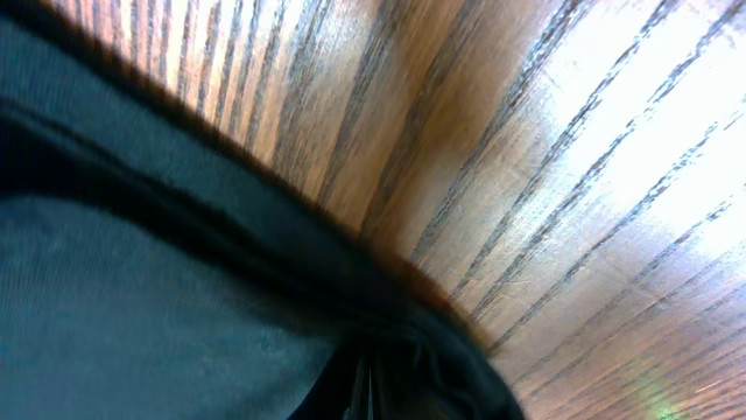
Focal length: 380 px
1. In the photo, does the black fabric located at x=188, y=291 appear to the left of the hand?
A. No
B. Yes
B. Yes
